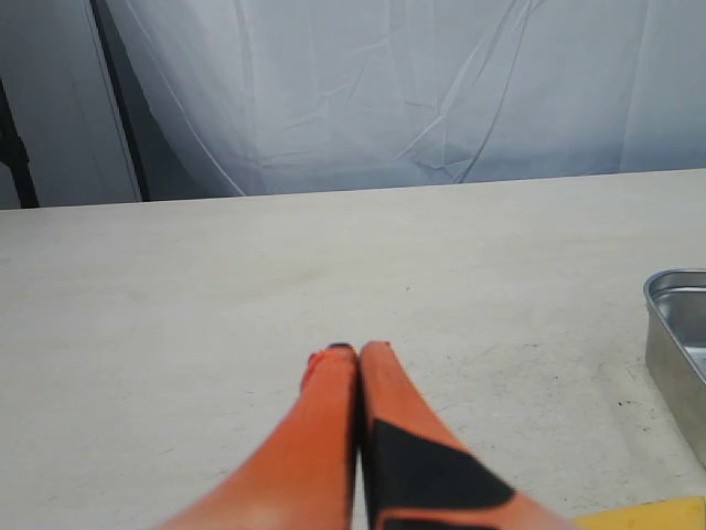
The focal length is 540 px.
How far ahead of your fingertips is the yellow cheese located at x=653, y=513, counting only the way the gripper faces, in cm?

12 cm

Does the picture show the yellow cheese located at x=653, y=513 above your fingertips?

No

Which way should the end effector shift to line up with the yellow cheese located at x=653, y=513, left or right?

Right

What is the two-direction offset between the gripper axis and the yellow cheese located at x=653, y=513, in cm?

Right: 16 cm / down: 17 cm

